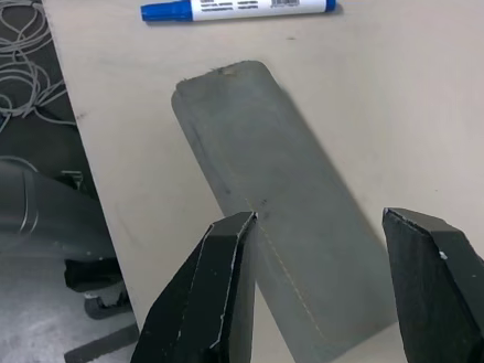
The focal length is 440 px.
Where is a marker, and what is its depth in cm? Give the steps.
Location: (318, 1)
Edges: (141, 13), (336, 0)
Apparent size = √((336 - 141)² + (13 - 0)²) = 195 px
Real size ≈ 12.1 cm
Depth = focal length × real size / apparent size = 440 × 12.1 / 195 = 27.3 cm
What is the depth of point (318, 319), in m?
0.199
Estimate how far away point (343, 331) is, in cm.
19.8
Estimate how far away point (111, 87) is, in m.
0.248
